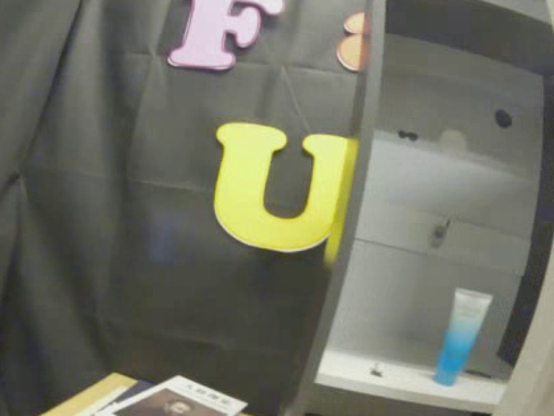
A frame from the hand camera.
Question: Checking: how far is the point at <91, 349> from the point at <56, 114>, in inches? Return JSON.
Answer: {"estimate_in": 30.1}

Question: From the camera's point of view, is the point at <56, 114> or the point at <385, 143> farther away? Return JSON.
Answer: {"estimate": "point at <56, 114>"}

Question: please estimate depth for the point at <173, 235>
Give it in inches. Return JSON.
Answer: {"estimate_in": 40.7}

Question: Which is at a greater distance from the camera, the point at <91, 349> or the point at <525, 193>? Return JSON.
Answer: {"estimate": "point at <91, 349>"}

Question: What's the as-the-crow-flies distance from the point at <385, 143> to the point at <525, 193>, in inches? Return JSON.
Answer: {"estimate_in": 12.2}

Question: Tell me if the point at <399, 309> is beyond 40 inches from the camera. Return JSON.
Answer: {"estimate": false}

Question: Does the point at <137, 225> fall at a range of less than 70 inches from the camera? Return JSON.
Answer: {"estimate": true}

